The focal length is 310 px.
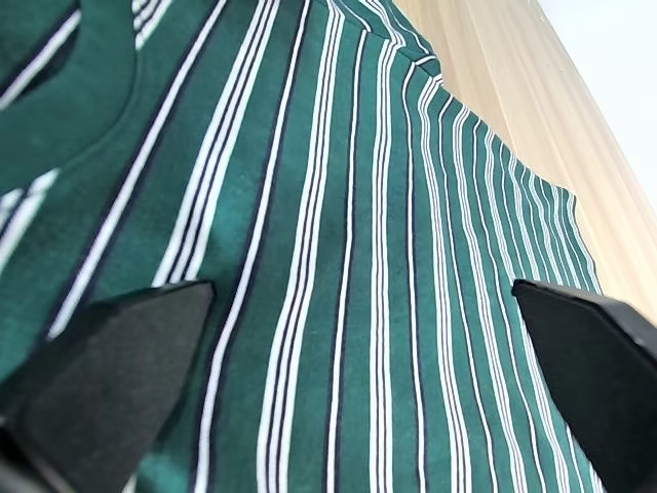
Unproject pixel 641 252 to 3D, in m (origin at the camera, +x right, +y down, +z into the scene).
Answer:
(0.430, -0.018, 0.437)

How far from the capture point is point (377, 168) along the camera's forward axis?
180 mm

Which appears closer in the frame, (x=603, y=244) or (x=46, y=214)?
(x=46, y=214)

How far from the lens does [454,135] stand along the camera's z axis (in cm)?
25.4

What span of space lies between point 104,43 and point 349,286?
130 millimetres

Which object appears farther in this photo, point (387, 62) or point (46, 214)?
point (387, 62)

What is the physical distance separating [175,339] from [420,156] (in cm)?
19.2

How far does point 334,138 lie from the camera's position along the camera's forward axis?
16.8 cm

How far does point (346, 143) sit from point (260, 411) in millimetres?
138

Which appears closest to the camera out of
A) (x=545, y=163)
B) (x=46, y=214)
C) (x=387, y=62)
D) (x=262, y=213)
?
(x=46, y=214)

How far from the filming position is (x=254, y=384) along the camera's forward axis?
0.106 metres

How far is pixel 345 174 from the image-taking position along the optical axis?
0.163 meters

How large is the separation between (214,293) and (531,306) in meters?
0.095

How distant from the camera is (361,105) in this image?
0.192 meters

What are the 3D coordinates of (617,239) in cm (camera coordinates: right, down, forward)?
(35.9, -3.2, 39.8)

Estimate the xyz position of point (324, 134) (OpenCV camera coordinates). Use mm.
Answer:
(-7, -69, 164)

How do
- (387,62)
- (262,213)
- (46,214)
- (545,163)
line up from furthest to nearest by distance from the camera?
(545,163), (387,62), (262,213), (46,214)

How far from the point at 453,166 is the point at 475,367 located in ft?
0.479

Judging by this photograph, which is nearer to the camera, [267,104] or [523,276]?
[267,104]

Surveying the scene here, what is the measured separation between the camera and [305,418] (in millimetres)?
111

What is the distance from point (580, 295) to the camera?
0.220 ft

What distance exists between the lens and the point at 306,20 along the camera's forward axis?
0.185m

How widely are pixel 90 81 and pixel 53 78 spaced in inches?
0.42
